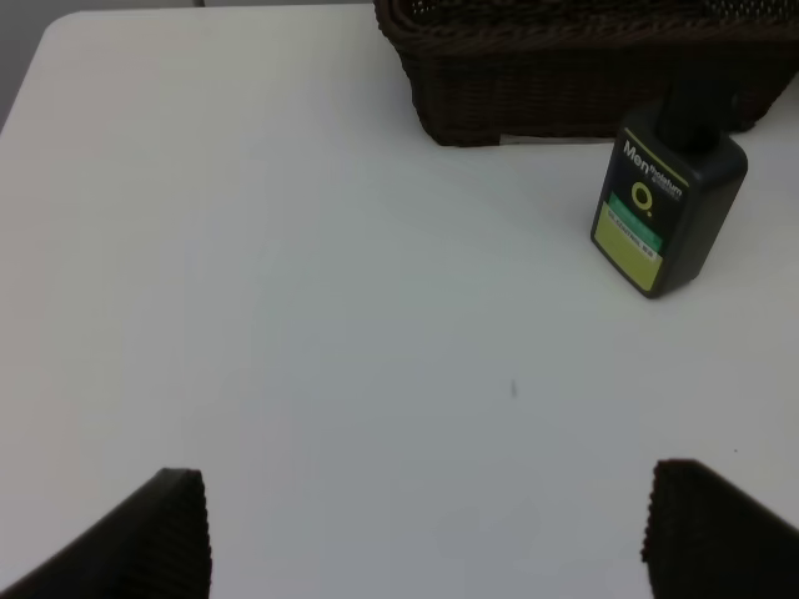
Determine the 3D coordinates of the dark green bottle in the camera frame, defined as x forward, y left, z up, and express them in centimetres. 36.5, -13.0, 6.4
